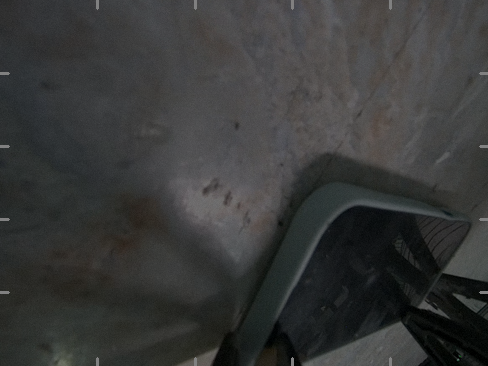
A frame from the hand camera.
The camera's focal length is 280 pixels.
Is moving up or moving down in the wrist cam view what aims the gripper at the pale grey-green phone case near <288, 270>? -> Up, toward the pale grey-green phone case near <288, 270>.
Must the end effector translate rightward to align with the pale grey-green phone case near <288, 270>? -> Yes
